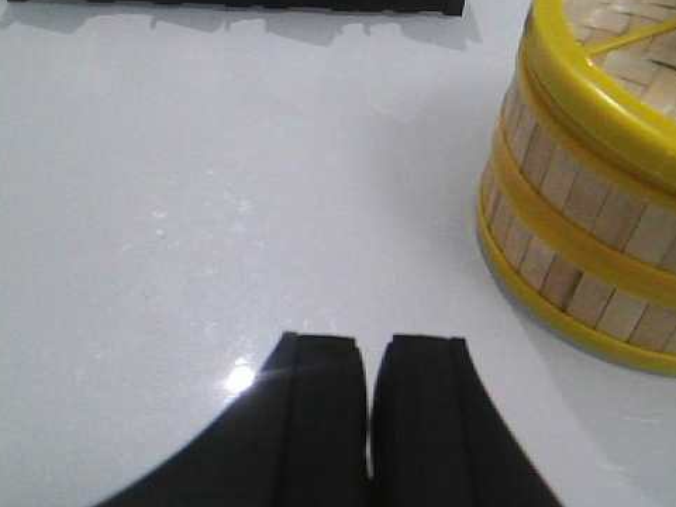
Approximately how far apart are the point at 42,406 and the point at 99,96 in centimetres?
26.1

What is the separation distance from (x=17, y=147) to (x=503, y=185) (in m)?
0.326

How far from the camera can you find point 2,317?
0.388 m

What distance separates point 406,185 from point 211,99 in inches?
6.67

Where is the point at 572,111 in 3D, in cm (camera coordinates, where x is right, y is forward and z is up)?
(10.9, 31.6, 6.6)

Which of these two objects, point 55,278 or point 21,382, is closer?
point 21,382

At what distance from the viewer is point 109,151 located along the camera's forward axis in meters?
0.483

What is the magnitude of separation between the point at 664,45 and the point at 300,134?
26.0 cm

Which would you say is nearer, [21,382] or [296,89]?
[21,382]

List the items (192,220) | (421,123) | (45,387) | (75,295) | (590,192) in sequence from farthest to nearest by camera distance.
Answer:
(421,123) > (192,220) > (75,295) > (45,387) > (590,192)

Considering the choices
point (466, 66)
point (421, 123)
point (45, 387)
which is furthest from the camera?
point (466, 66)

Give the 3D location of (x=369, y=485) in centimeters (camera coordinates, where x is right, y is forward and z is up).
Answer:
(0.4, 8.5, -2.8)

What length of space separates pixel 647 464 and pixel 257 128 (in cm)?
33.4

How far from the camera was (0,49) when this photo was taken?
56.0 centimetres

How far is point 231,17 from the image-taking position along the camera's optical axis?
1.993 feet

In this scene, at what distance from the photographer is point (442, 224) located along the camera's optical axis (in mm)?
452

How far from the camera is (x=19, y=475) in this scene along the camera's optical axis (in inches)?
13.00

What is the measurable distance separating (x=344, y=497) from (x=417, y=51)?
1.819 ft

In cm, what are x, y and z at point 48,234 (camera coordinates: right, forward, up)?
(-17.4, 42.9, 1.2)

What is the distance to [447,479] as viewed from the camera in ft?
0.263

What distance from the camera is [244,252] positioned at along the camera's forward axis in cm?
42.7

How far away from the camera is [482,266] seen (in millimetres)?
429
